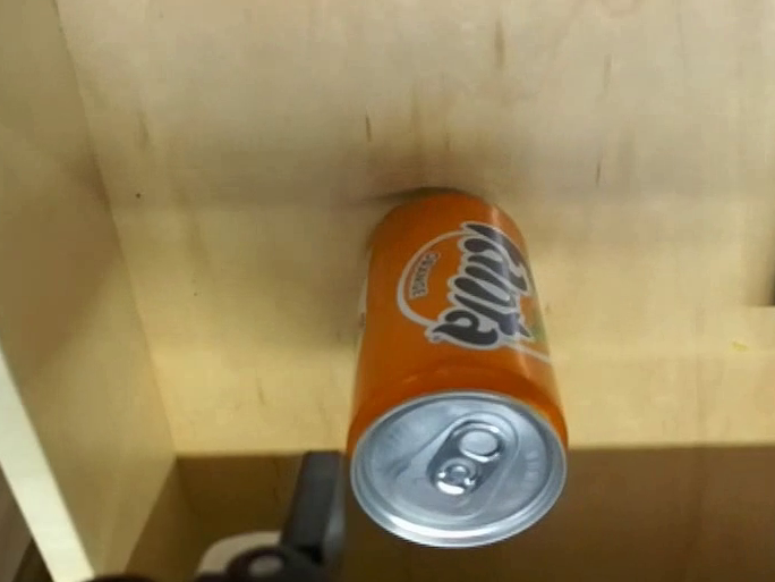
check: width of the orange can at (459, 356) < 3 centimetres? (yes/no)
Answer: No.
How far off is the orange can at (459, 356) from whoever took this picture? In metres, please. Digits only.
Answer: 0.201
